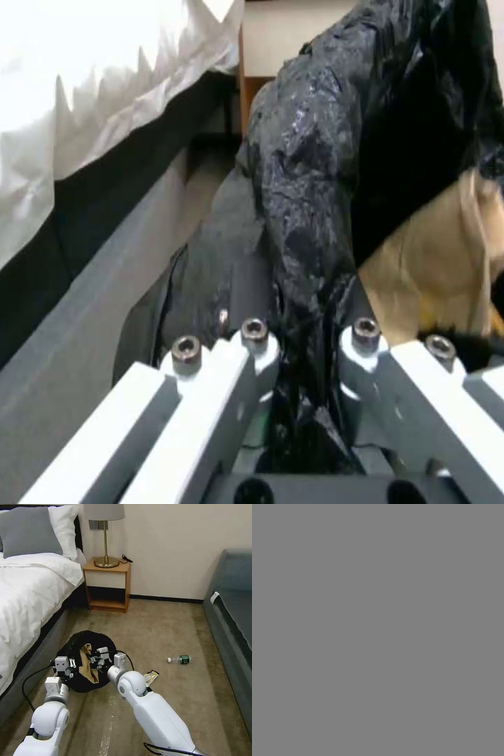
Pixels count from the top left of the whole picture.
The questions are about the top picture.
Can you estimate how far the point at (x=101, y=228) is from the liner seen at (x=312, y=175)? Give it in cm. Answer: 48.5 cm
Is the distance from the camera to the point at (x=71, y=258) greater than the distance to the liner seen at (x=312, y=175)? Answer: yes
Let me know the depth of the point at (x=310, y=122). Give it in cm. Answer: 12.7 cm
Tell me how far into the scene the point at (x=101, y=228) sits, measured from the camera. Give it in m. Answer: 0.534 m
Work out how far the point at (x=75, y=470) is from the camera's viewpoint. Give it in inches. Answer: 2.5 in
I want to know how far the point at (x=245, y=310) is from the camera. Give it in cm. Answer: 9.9 cm
